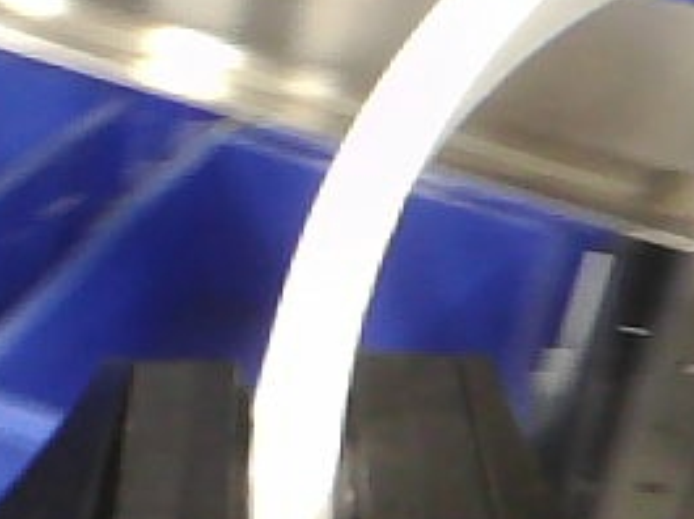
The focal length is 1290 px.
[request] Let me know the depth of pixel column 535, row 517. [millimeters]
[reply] approximately 92 millimeters
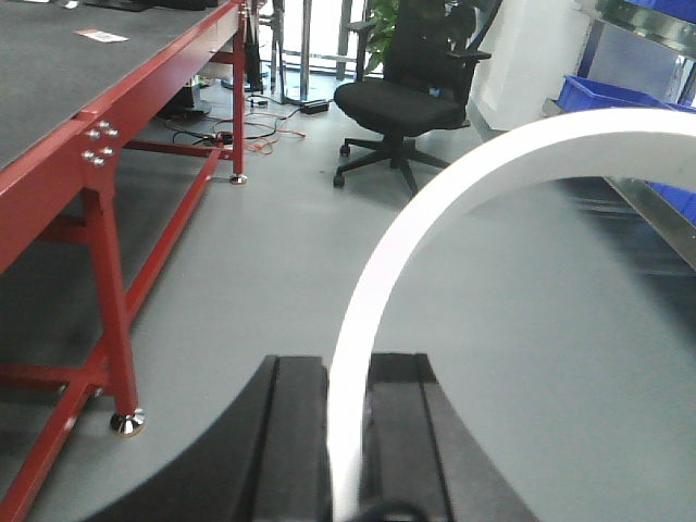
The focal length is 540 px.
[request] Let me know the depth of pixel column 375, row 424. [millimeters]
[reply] approximately 86 millimeters
